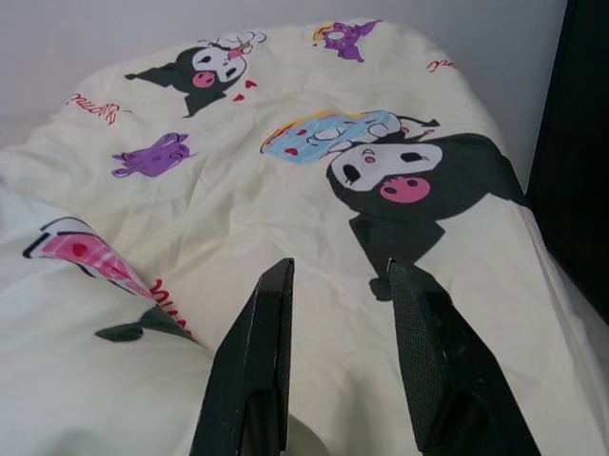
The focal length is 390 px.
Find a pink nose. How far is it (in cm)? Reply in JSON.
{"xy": [403, 180], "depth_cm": 32.5}
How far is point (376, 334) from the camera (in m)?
0.214
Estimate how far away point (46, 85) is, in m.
0.866
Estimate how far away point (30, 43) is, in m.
0.820
